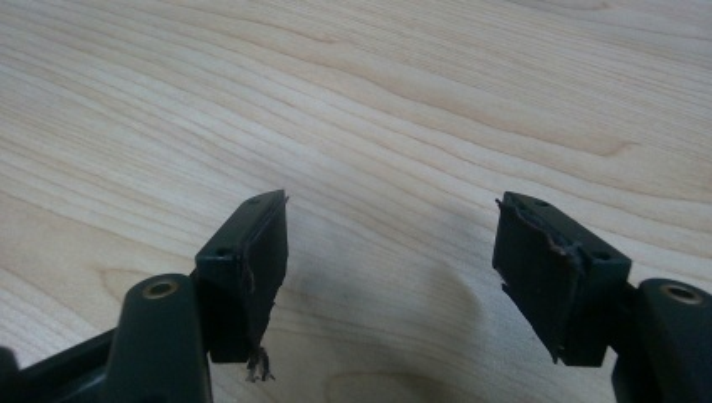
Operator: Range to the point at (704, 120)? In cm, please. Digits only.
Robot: 15.7
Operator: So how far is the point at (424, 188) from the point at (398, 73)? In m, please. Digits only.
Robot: 0.060
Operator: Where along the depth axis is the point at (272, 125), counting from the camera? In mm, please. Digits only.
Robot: 143
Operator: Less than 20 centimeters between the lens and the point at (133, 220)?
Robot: Yes.
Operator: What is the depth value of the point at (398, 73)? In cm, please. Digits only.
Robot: 16.1
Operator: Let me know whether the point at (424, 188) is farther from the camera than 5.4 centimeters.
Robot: Yes.
